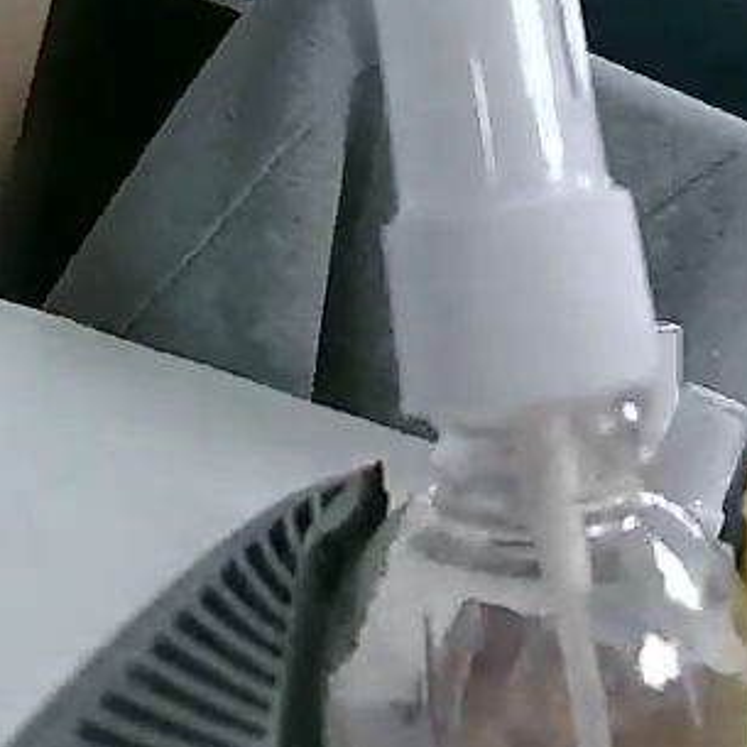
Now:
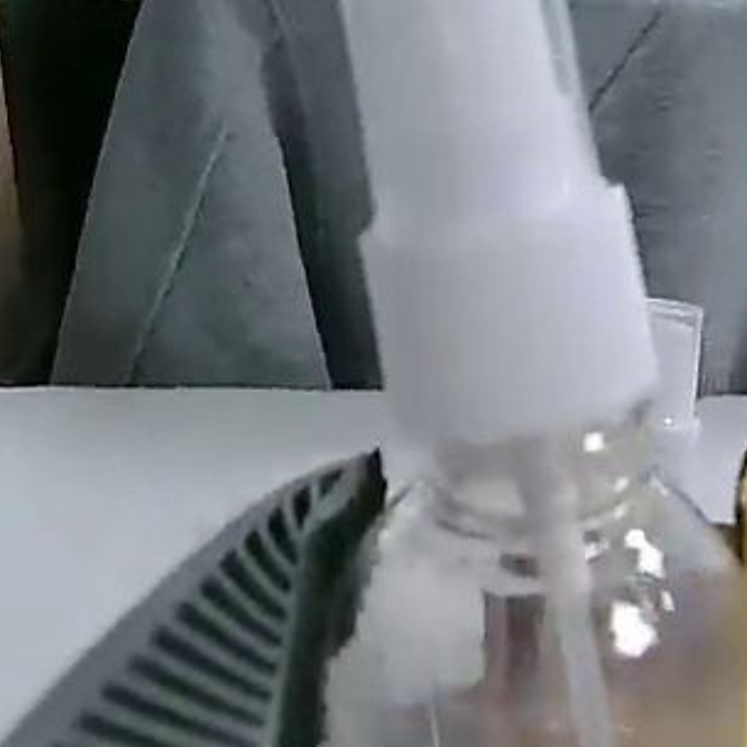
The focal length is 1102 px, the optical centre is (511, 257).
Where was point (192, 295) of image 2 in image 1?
[211, 273]
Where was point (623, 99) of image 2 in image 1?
[678, 218]
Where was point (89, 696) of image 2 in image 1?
on the gripper
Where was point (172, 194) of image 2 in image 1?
[228, 173]
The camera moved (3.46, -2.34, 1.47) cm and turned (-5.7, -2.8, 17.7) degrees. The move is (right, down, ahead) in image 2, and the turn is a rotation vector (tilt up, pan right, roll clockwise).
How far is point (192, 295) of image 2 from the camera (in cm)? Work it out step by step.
Match in image 1: (211, 273)
Lens distortion: small
With the camera's turn undone = (211, 273) rotated by (5.7, 2.8, -17.7) degrees = (270, 247)
Shift in x = 270 - 192 = 78 px
Pixels from centre = 270 - 511 = -241 px
Depth = (focal length * move right - pixels from centre * move ahead) / shift = (1102 * 3.46 - (-241) * 1.47) / 78 = (3812.92 - (-354.27)) / 78 = 4167.19 / 78 = 53.4 cm
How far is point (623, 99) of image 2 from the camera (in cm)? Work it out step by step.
Match in image 1: (678, 218)
Lens distortion: small
With the camera's turn undone = (678, 218) rotated by (5.7, 2.8, -17.7) degrees = (698, 50)
Shift in x = 698 - 623 = 75 px
Pixels from centre = 698 - 511 = 187 px
Depth = (focal length * move right - pixels from centre * move ahead) / shift = (1102 * 3.46 - 187 * 1.47) / 75 = (3812.92 - 274.89) / 75 = 3538.03 / 75 = 47.2 cm
